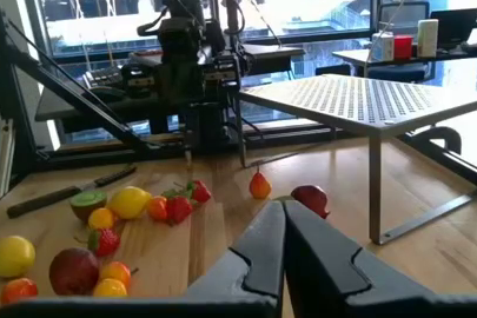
quick check: the red strawberry seen at (104, 243) left or right of the tool tip left
For the perforated metal stand seen at (378, 108), what's the left/right correction for the gripper (centimetres)? 13.7 centimeters right
How far away does the perforated metal stand seen at (378, 108) sit from the point where this was shot (centimetres)? about 44.6 centimeters
